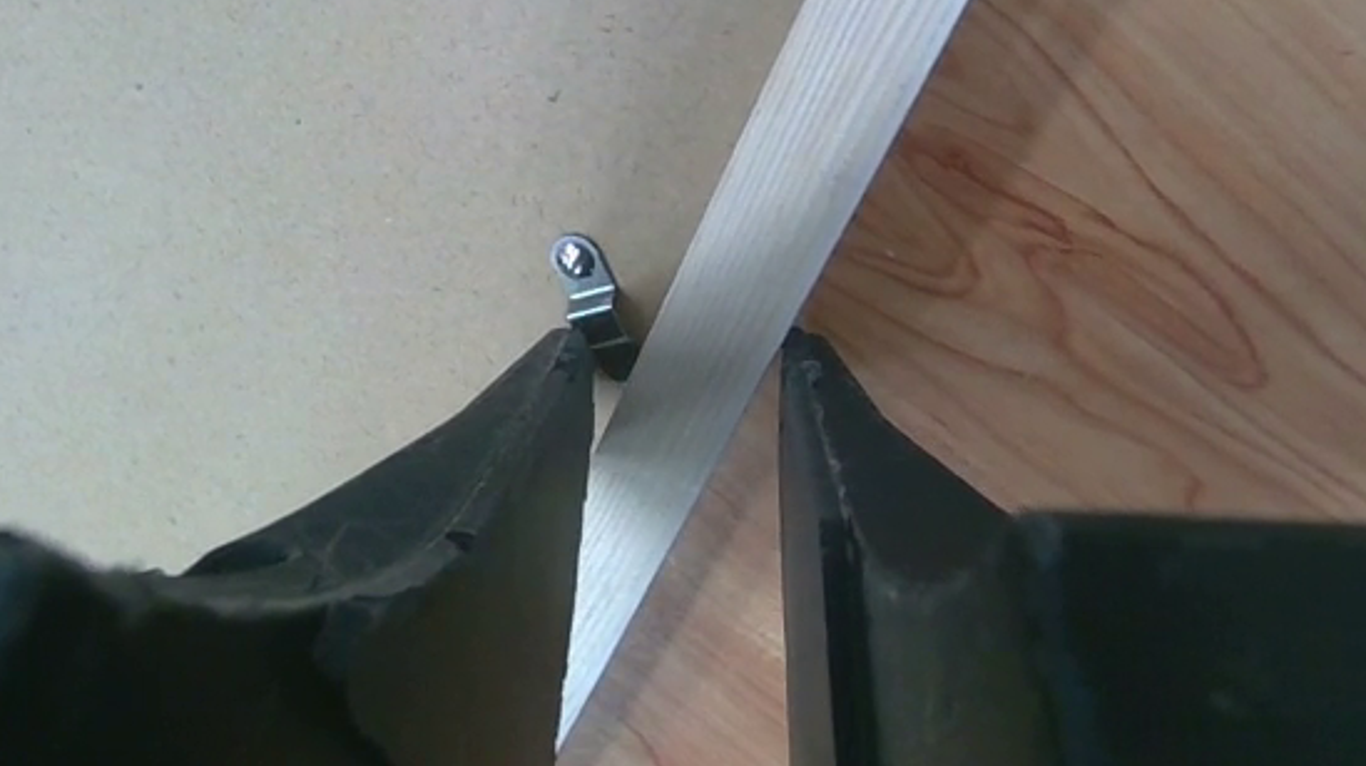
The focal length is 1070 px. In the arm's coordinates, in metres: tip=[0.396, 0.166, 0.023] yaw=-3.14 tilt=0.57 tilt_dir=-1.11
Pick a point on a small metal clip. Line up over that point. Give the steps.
Small metal clip: at (580, 264)
Spot straight below the gripper: (670, 356)
Gap right in the image ≈ -0.013 m
Gap up in the image ≈ 0.012 m
Image right, in the arm's axes = (cos(yaw), sin(yaw)) = (cos(-3.14), sin(-3.14)) = (-1.000, -0.002)
Image up, in the arm's axes = (-sin(yaw), cos(yaw)) = (0.002, -1.000)
Move = gap right × image right + gap up × image up = -0.013 × (-1.000, -0.002) + 0.012 × (0.002, -1.000) = (0.013, -0.012) m
New position = tip + move = (0.396, 0.166) + (0.013, -0.012) = (0.409, 0.154) m
Distance to move = √(0.013² + (-0.012)²) = 0.018 m
Lined up before moving (within 0.02 m)? 0.018 < 0.02, so yes
